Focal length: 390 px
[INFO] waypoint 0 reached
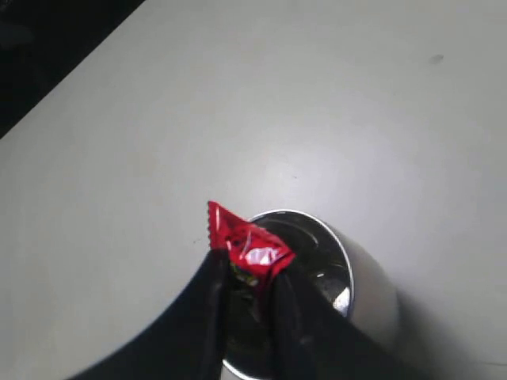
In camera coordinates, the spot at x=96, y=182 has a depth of 39.3 centimetres.
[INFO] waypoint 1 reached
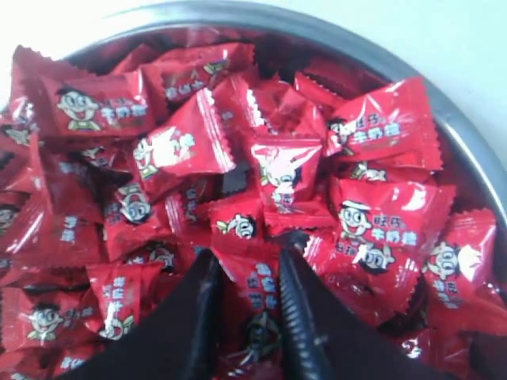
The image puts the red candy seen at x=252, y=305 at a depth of 9.7 centimetres.
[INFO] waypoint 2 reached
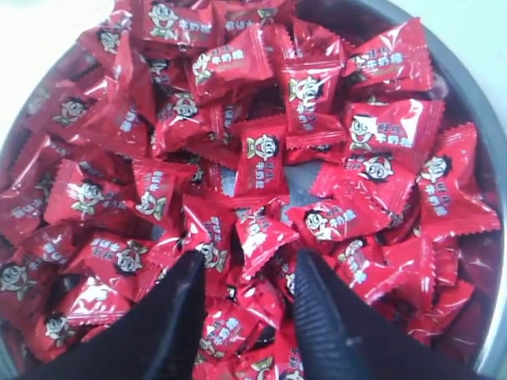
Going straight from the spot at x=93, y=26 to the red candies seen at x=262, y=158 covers 10.1 centimetres.
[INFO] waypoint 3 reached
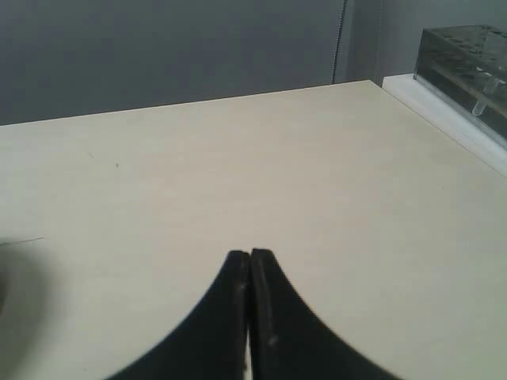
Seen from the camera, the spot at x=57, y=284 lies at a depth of 34.9 centimetres.
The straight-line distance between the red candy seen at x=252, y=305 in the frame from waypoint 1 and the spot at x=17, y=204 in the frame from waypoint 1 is 11.4 centimetres.
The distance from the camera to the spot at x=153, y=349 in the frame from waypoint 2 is 6.7 centimetres.
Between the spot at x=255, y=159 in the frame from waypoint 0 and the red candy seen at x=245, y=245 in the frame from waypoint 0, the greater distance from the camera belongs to the spot at x=255, y=159 in the frame from waypoint 0.
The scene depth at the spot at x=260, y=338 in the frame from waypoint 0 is 16.9 centimetres.
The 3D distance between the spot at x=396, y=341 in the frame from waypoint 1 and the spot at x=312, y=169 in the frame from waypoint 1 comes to 7.3 centimetres.
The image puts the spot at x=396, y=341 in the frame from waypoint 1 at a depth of 14.6 centimetres.
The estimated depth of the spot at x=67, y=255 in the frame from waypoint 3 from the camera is 37.9 centimetres.
